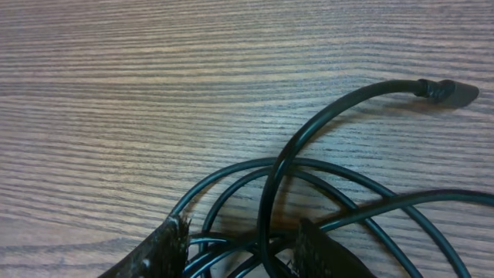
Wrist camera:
**Question:** What's the distance between the gripper's fingertips and the small connector at pixel (450, 93)? Report lengths in cm. Round it. Leave out the unit.
**Answer:** 12

